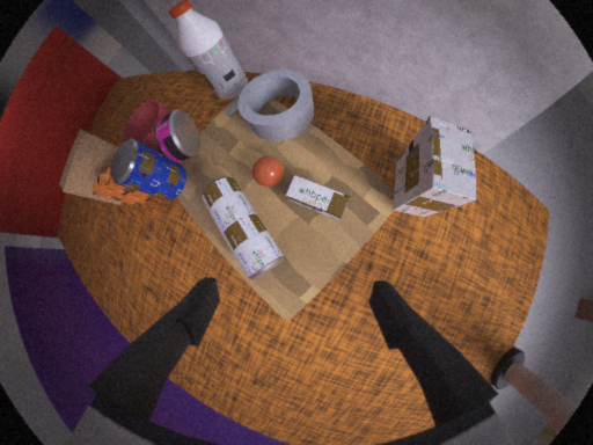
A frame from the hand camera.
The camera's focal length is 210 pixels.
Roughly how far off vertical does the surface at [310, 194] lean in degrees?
90°

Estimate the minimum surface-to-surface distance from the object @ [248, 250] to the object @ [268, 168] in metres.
0.023 m

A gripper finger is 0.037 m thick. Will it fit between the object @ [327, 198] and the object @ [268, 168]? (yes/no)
no

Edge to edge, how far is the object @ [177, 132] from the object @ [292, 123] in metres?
0.094 m

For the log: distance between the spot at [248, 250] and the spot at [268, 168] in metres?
0.103 m

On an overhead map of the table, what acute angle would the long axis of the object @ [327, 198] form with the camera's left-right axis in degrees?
24°

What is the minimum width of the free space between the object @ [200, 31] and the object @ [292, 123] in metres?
0.043 m

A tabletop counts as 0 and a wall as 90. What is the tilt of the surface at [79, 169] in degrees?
90°

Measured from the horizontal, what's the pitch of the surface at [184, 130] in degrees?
90°

